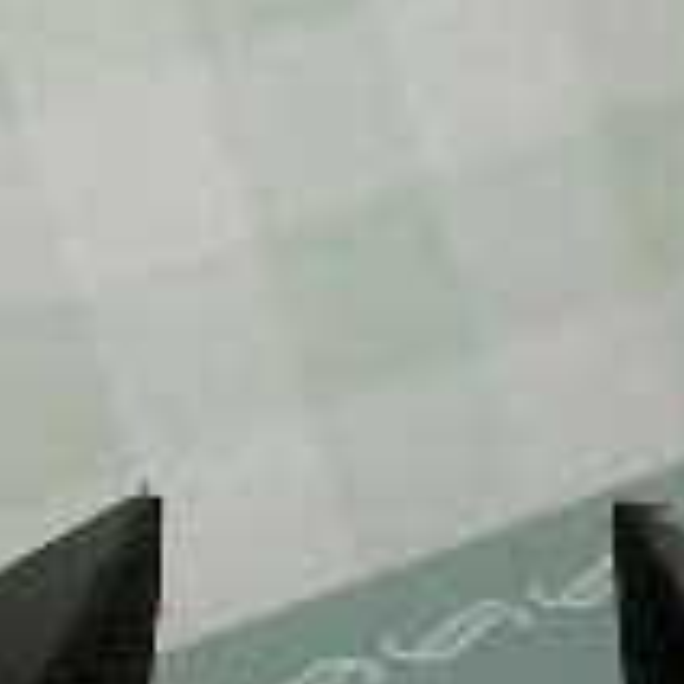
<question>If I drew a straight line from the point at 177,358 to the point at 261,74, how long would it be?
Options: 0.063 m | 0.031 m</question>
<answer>0.063 m</answer>
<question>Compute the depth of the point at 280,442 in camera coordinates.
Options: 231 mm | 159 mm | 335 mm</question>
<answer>335 mm</answer>
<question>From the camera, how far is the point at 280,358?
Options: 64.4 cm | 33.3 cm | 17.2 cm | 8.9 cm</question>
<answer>33.3 cm</answer>
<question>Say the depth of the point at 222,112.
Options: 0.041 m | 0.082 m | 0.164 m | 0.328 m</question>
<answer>0.328 m</answer>
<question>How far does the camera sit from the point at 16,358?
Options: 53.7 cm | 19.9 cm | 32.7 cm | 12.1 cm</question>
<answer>32.7 cm</answer>
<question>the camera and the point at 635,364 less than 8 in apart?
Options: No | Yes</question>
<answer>No</answer>
